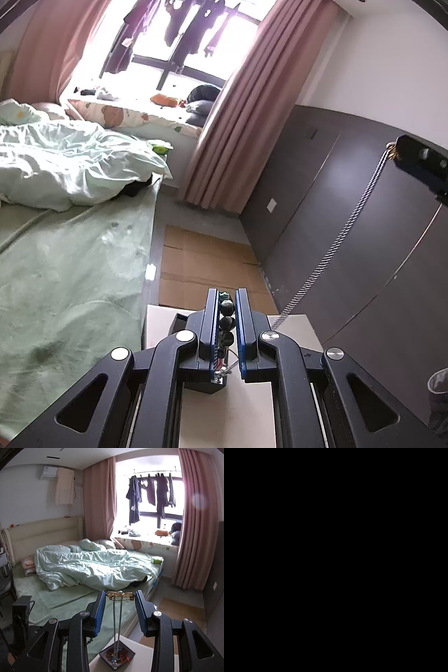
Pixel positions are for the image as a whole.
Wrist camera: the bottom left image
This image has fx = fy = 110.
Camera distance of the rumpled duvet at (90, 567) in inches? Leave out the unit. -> 39.1
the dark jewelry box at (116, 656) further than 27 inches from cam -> No
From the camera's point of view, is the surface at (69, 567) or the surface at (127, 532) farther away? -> surface at (127, 532)
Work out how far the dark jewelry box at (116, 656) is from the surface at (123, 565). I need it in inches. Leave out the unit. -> 32.7
